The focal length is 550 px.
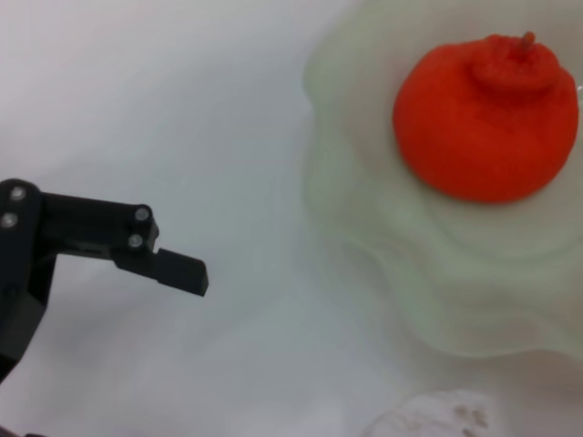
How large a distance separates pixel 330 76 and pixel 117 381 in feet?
0.583

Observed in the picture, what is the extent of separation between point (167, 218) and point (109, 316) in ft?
0.190

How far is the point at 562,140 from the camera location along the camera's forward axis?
0.845ft

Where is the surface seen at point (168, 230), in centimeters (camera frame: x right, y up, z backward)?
(-6.9, -0.6, -29.2)

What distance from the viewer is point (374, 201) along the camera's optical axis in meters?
0.282

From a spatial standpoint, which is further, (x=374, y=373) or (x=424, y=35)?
(x=424, y=35)

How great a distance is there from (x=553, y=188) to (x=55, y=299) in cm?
25.9

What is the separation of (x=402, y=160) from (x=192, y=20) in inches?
6.68

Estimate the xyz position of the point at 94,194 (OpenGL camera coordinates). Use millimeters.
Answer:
(-112, 14, -305)

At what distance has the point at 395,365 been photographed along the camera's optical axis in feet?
0.839

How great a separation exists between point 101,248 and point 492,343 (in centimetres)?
18.0

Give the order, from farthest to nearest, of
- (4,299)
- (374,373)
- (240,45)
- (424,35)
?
(240,45), (424,35), (374,373), (4,299)

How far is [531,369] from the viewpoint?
0.828 ft

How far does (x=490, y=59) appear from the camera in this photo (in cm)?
24.1

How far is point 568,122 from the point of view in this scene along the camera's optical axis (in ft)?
0.846

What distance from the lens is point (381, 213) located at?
0.281m

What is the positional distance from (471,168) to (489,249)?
1.74 inches

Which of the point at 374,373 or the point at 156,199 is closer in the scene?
the point at 374,373

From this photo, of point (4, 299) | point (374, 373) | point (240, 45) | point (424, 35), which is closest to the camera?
point (4, 299)

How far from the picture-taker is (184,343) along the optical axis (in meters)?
0.265

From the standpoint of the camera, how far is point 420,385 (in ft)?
0.825

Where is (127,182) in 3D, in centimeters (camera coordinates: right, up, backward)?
(-9.4, 2.1, -30.7)

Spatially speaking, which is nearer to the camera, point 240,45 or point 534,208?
point 534,208
